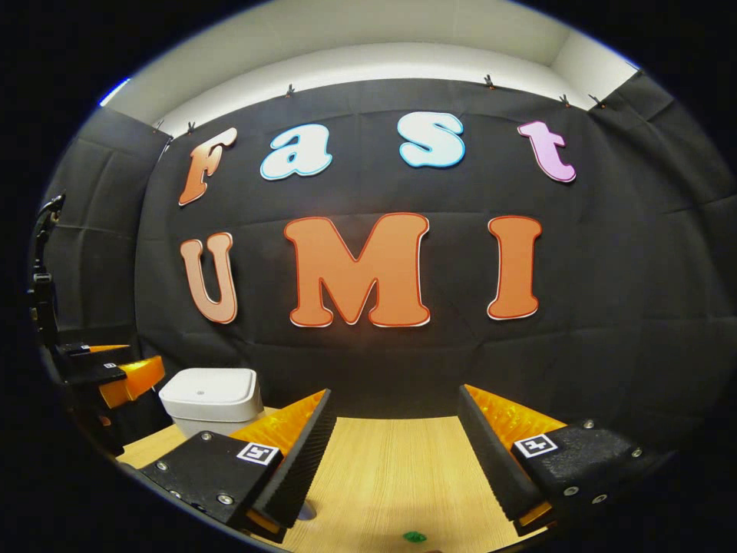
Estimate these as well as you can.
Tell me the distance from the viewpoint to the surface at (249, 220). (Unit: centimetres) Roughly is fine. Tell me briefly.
It's roughly 61 centimeters from the lens.

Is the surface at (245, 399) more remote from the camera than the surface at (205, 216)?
No.

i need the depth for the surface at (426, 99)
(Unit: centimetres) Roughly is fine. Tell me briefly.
That's 59 centimeters.

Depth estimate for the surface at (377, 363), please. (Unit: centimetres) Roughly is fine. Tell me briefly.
60 centimeters.

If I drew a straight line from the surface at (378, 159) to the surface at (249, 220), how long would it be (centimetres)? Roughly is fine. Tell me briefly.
My estimate is 40 centimeters.

